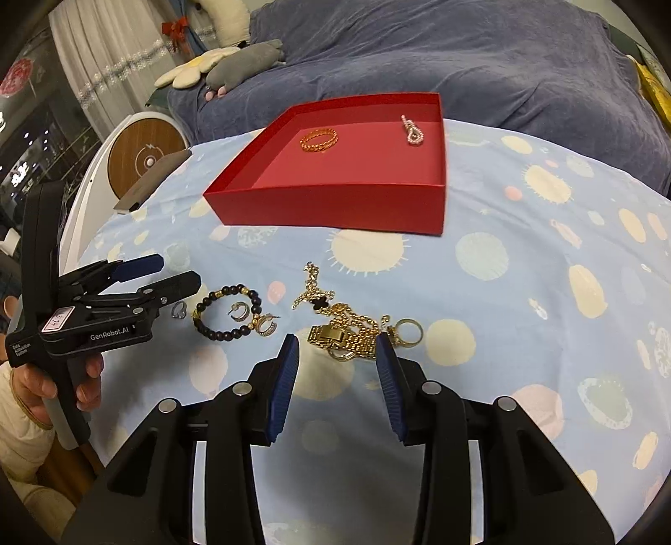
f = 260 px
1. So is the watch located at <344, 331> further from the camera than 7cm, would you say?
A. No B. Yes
B. Yes
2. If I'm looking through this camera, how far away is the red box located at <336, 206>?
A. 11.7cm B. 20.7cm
B. 20.7cm
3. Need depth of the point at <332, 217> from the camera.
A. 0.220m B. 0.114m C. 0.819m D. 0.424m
A. 0.220m
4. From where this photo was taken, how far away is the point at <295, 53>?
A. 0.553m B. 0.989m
B. 0.989m
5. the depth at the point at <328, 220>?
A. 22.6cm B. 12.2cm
A. 22.6cm
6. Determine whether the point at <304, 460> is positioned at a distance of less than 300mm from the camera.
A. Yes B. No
A. Yes
